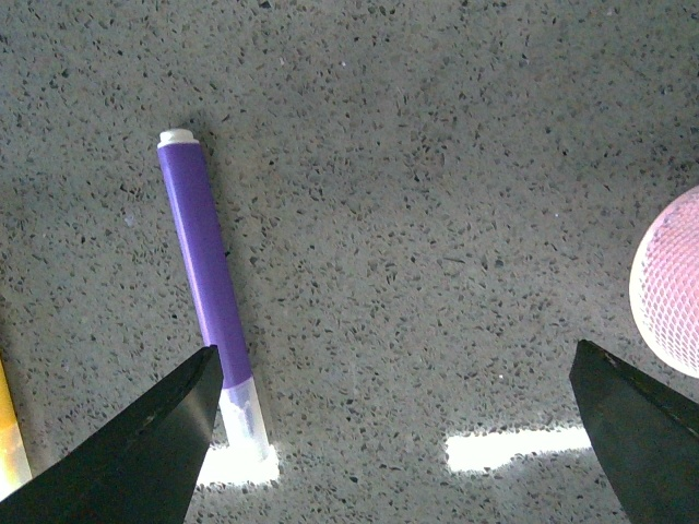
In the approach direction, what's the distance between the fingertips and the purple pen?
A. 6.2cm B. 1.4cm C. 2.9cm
A. 6.2cm
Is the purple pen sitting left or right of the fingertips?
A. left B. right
A. left
